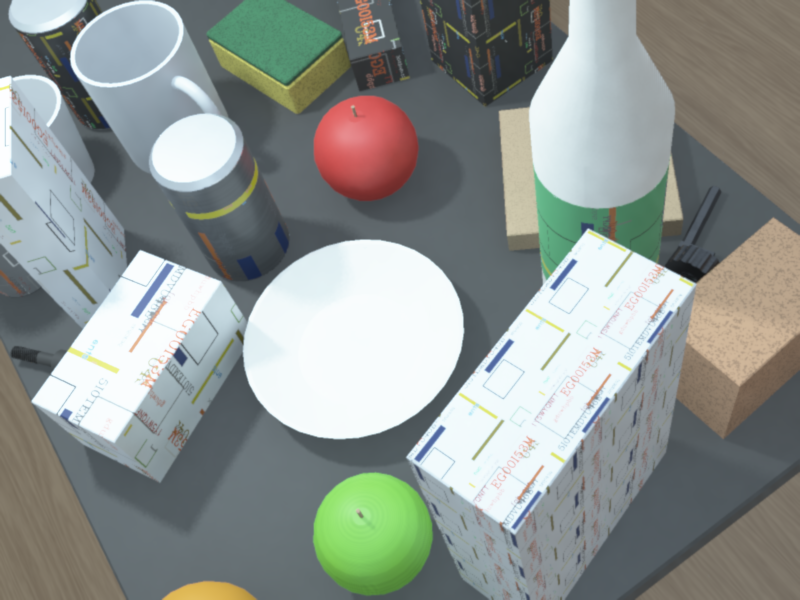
- How far is pixel (33,67) located from the can at (220,196), in centimeters? Tell me briefly.
- The direct distance between pixel (33,67) and the can at (220,196) works out to 37 cm.
- Is the can at (220,196) more than 100 cm from where the picture was taken?
- no
- Can you tell if the sponge at (280,51) is closer to the camera than the box at (558,423)?
- no
- Is pixel (535,490) farther from the camera than the hex key at (701,218)?
- no
- How far does the sponge at (280,51) sit from the box at (558,423), in centimeters? Tell me briefly.
- The estimated distance from the sponge at (280,51) to the box at (558,423) is 49 cm.
- depth from camera for pixel (33,67)
Give it in centimeters. Tell me briefly.
- In camera coordinates, pixel (33,67) has a depth of 88 cm.
